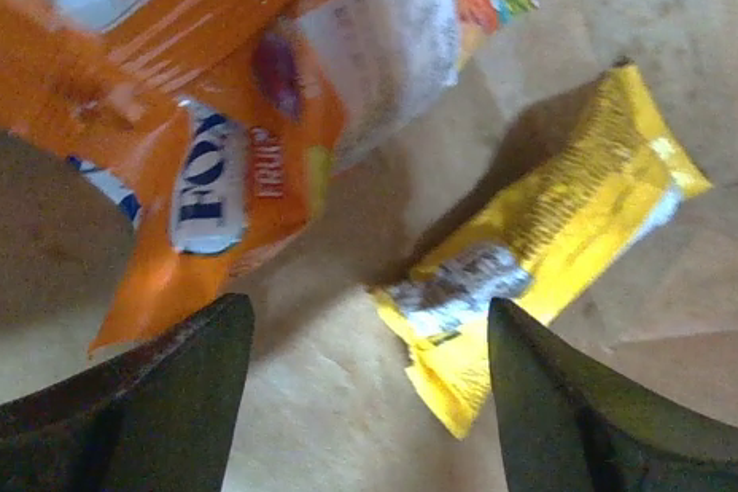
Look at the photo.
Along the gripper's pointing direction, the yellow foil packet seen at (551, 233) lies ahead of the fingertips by 41 mm.
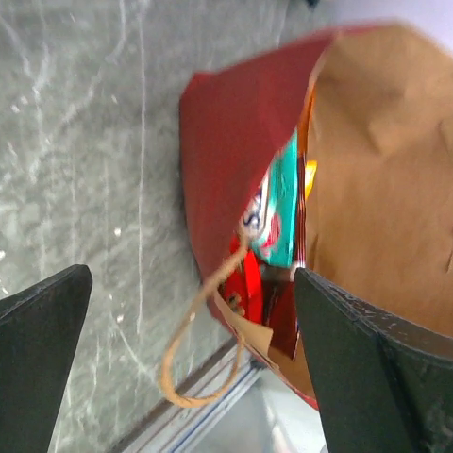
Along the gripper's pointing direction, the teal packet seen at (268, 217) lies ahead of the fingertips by 140 mm.
